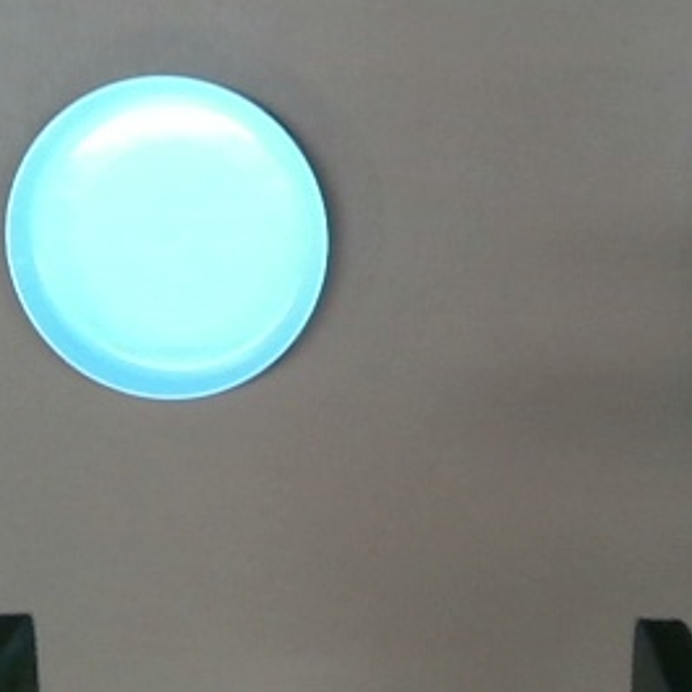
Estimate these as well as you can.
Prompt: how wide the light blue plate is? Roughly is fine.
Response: roughly 18 centimetres

